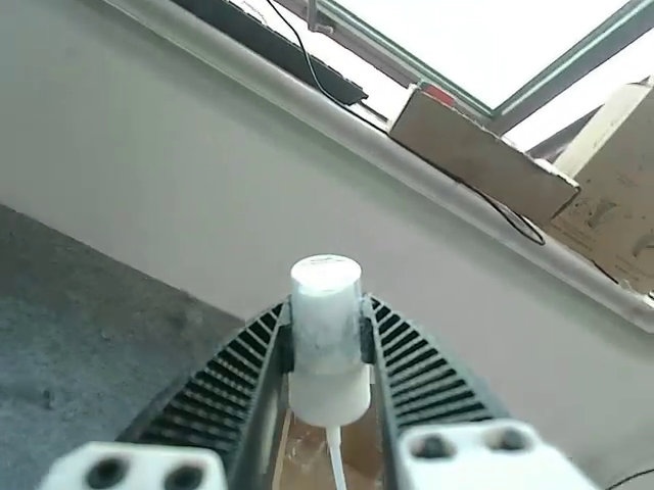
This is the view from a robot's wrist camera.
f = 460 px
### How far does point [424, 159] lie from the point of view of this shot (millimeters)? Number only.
480

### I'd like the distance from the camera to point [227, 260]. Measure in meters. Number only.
0.515

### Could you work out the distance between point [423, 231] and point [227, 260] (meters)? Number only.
0.222

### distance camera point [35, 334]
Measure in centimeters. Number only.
36.7

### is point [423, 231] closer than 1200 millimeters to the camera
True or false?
True

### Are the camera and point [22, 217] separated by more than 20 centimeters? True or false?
True

